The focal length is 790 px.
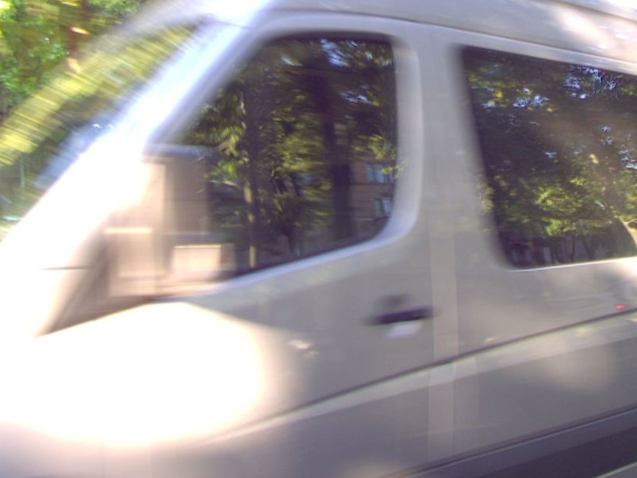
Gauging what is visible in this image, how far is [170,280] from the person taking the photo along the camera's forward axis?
12.8ft

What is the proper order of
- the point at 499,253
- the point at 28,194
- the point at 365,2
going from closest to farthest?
1. the point at 28,194
2. the point at 365,2
3. the point at 499,253

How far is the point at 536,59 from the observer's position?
289 centimetres

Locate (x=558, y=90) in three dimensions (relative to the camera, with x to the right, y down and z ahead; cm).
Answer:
(94, -56, 303)

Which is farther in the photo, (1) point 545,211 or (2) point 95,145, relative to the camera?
(1) point 545,211

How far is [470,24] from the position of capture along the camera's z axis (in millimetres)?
2776

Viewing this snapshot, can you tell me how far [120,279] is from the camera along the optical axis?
379 cm

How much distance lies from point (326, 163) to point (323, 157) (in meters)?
0.02

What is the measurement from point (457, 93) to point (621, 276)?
3.40 ft

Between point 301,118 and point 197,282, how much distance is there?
1.72 m

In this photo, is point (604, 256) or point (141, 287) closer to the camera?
point (604, 256)

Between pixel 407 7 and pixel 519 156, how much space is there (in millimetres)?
662

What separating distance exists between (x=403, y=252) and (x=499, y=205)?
0.53 metres

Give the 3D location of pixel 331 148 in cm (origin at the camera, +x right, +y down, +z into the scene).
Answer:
(4, -25, 222)

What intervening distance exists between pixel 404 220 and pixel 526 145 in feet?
2.15

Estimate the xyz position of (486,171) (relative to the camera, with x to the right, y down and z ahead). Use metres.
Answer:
(0.60, -0.23, 2.80)

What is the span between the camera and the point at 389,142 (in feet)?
8.53

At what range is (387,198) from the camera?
2.55 meters

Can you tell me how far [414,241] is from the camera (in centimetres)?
249

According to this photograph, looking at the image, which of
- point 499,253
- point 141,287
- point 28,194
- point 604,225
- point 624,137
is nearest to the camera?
point 28,194

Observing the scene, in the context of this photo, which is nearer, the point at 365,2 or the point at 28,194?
the point at 28,194

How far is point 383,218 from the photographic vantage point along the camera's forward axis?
2.51 meters

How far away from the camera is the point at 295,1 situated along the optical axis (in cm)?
232
